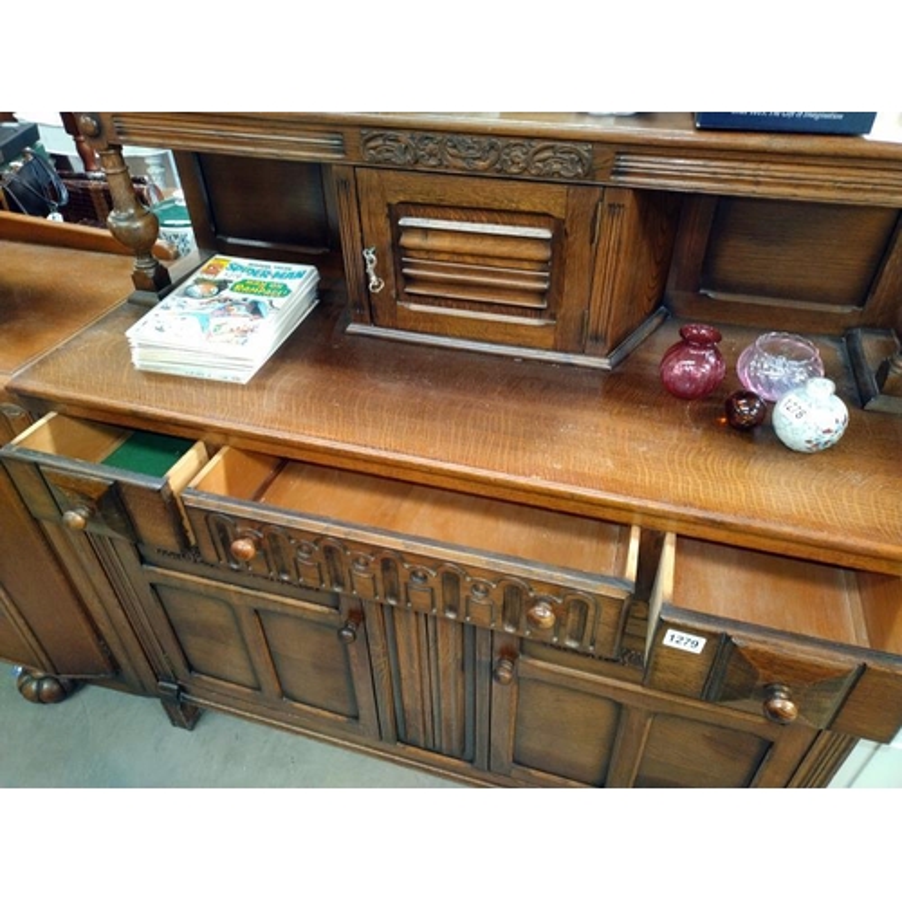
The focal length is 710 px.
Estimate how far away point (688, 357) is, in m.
0.932
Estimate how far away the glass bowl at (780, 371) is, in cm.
94.4
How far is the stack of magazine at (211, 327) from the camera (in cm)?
105.9
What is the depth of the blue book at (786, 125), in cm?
73.7
